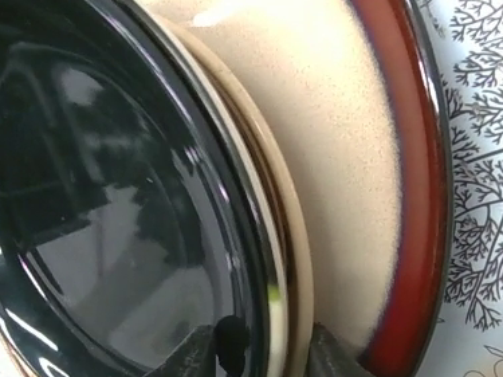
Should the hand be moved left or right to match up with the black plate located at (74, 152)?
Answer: Left.
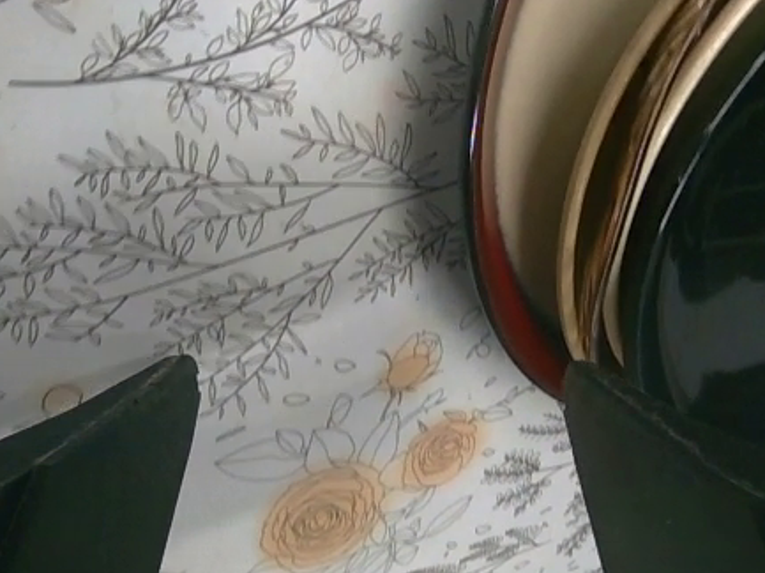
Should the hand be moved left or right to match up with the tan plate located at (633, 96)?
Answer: Right.
